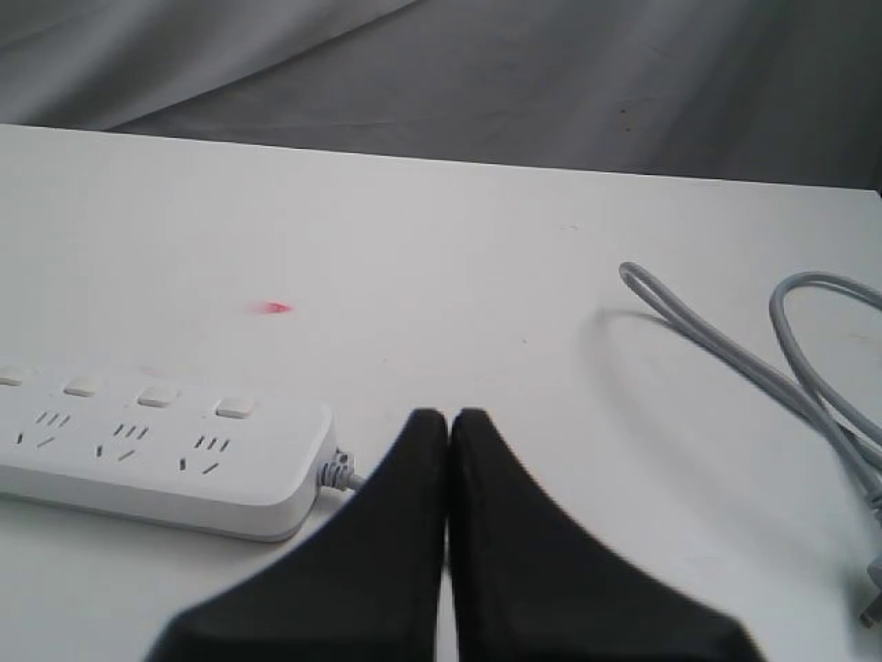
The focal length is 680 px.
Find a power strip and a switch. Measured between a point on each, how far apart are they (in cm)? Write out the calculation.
Power strip: pixel (124, 444), depth ≈ 32.2 cm
Switch: pixel (234, 407), depth ≈ 34.3 cm
Gap in the image plane ≈ 4.7 cm
Depth gap = 34.3 − 32.2 = 2.1 cm
Straight-line distance = √(gap in the image plane² + depth gap²) = √(4.7² + 2.1²) = 5.1 cm
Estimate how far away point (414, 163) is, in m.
0.697
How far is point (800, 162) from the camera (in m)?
1.179
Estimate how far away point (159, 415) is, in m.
0.339
